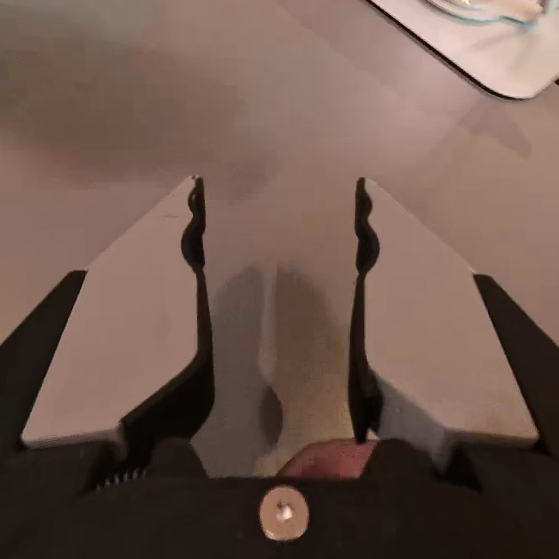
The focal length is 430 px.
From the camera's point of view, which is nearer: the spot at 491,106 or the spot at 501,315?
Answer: The spot at 501,315.
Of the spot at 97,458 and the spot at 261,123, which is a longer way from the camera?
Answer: The spot at 261,123.
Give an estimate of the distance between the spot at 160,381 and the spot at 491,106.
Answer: Approx. 12.3 in.
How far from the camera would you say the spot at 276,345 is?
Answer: Approx. 7.7 in.
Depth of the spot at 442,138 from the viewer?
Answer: Approx. 10.5 in.
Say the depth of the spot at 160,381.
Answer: Approx. 2.8 in.
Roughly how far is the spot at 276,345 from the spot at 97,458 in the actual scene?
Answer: Approx. 5.2 in.
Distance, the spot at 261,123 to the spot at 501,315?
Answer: Approx. 7.8 in.
